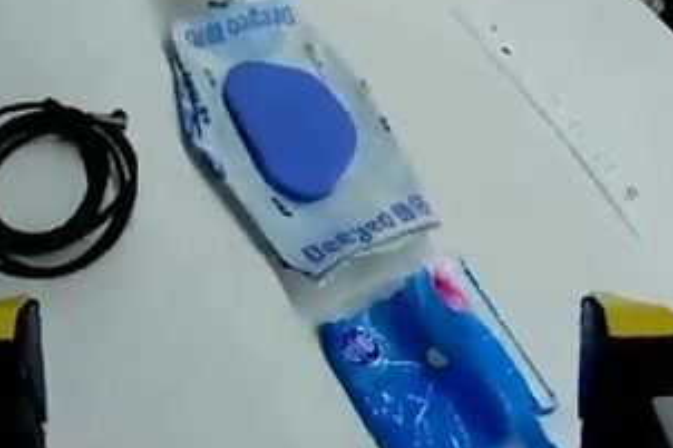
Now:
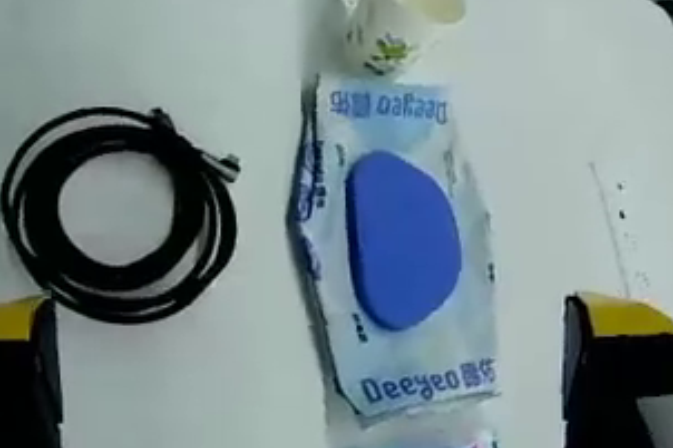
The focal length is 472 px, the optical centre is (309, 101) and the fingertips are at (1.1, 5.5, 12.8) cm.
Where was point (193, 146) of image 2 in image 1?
[84, 112]
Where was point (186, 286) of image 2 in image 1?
[113, 222]
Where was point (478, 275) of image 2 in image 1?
[374, 131]
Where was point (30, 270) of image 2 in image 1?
out of view
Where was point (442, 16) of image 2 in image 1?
out of view
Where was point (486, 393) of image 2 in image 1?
[428, 225]
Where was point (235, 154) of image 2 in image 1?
[119, 108]
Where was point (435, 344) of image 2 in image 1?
[358, 197]
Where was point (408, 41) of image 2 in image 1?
out of view
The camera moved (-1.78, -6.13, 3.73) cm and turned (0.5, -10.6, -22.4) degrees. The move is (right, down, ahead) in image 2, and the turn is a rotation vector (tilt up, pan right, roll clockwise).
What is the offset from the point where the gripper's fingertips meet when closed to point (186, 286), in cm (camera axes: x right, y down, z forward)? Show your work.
Match in image 1: (113, 222)
Lens distortion: too large to triangulate
Estimated depth: about 21.3 cm
Right of the camera: about -6.0 cm
Down from the camera: about 9.0 cm
From the fingertips = (right, down, depth) - fingertips = (-6.0, 9.0, 21.3) - (1.1, 5.5, 12.8) = (-7.1, 3.5, 8.5) cm
Between the fingers? no
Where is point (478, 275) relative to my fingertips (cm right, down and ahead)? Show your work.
Match in image 1: (374, 131)
Lens distortion: too large to triangulate
Estimated depth: about 27.3 cm
Right of the camera: about 10.7 cm
Down from the camera: about 11.1 cm
From the fingertips = (right, down, depth) - fingertips = (10.7, 11.1, 27.3) - (1.1, 5.5, 12.8) = (9.6, 5.6, 14.5) cm
Between the fingers? no
